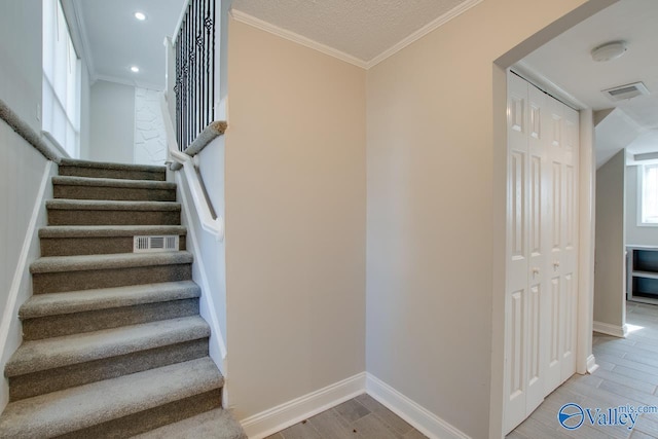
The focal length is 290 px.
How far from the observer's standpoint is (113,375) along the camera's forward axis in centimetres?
150

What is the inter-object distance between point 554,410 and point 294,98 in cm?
259

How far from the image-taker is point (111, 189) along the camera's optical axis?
2.44 metres

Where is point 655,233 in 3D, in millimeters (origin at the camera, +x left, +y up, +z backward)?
(-5063, -223, -4531)

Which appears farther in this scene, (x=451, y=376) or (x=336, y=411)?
(x=336, y=411)

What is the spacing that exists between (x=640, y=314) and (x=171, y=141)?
19.0 ft

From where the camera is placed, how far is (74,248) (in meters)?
1.92

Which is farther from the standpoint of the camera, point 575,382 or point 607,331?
point 607,331

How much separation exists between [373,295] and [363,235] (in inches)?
16.5

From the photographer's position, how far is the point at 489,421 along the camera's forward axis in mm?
1365

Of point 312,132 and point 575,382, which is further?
point 575,382

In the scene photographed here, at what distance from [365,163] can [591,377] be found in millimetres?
2449

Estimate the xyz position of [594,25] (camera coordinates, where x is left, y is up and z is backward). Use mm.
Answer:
(-1311, 959, -1441)

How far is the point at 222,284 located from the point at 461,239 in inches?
49.9

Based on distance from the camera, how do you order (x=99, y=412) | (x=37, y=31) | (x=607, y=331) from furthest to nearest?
(x=607, y=331) > (x=37, y=31) > (x=99, y=412)

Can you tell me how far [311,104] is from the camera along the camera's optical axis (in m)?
1.83

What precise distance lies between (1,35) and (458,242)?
8.07 ft

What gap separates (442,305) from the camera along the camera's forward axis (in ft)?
5.19

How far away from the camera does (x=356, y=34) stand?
1730 millimetres

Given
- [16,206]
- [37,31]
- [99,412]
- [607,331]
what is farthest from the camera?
[607,331]

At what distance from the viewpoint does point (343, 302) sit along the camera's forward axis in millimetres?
1987

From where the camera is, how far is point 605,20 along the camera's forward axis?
4.60 feet

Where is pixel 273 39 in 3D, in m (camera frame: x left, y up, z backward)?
(0.32, 1.04, -1.68)
